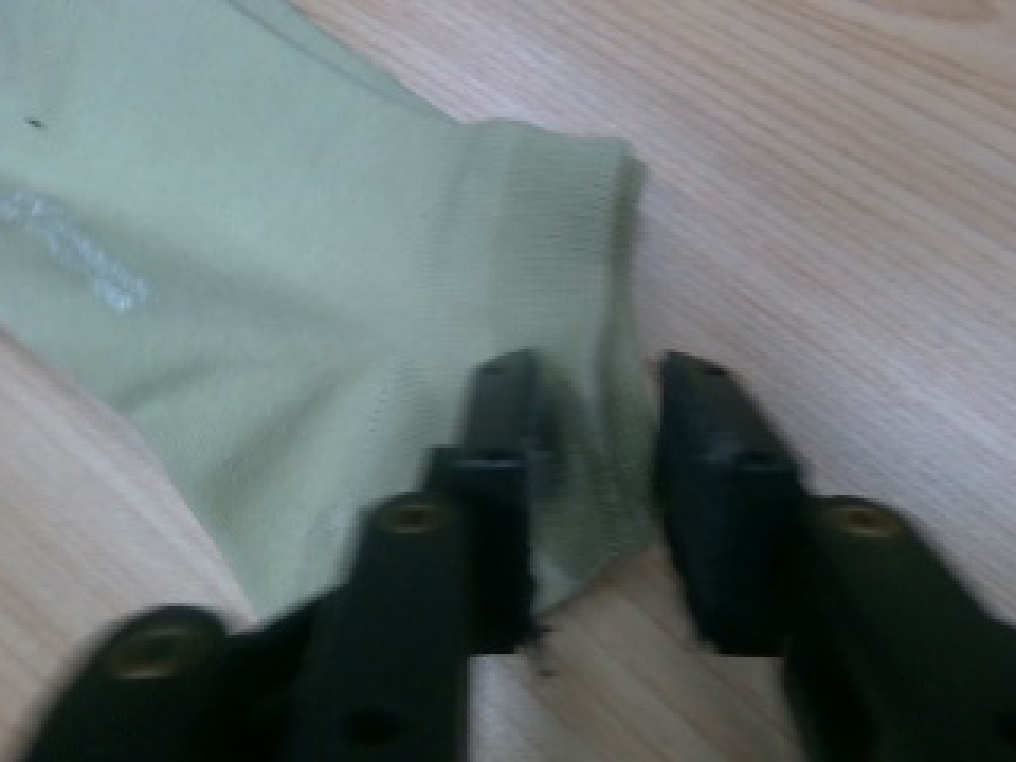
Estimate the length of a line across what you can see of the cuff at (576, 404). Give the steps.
Actual size ~ 6.8 cm
Edge pixels: (558, 139), (588, 579)
Size in the image = sqrt((588 - 558)**2 + (579 - 139)**2) = 441 px
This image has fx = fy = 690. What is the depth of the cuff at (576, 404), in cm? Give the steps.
Depth = focal length * actual size / size in the image = 690 * 6.8 / 441 = 10.6 cm
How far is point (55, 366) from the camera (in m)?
0.127
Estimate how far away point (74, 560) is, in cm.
12.7
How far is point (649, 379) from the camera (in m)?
0.105
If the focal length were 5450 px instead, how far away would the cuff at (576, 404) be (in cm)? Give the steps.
Depth = focal length * actual size / size in the image = 5450 * 6.8 / 441 = 84.0 cm
